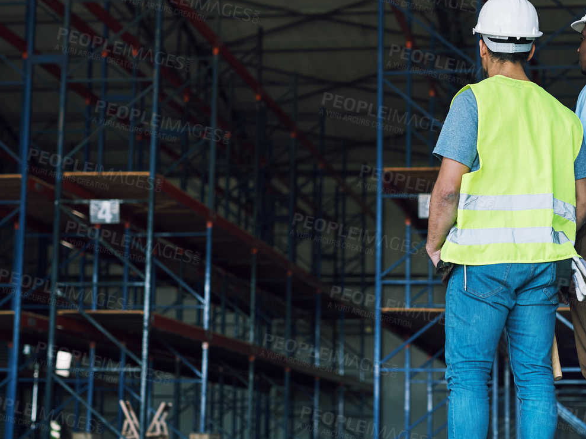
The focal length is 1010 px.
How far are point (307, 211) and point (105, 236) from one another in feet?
42.6

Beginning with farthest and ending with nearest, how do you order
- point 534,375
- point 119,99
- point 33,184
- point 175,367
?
point 175,367 → point 119,99 → point 33,184 → point 534,375

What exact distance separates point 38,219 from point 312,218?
1370 centimetres

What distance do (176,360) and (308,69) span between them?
8033mm

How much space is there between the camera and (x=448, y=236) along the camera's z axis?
152 inches

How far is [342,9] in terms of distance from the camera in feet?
67.6

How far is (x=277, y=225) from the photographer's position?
98.2 ft

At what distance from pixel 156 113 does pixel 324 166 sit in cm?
1261

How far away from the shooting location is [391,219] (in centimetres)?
3040

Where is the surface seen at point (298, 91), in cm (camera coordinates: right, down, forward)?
(14, -309, 2457)

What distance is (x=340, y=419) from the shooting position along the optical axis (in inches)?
934

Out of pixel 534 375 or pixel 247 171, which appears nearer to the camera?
pixel 534 375

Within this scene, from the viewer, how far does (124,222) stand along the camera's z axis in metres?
15.1

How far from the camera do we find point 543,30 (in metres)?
20.2

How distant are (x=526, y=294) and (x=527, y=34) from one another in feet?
3.35

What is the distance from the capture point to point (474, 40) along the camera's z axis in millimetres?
19154

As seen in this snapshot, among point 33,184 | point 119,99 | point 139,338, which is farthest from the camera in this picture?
point 119,99

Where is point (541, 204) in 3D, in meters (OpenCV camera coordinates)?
(0.94, -0.06, 3.80)

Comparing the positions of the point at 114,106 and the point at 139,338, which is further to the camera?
the point at 114,106

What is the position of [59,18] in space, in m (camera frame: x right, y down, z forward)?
(-3.65, -3.16, 16.27)

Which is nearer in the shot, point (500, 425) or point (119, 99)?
point (119, 99)

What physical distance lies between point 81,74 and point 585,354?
60.4 feet

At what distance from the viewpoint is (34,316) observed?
1381cm
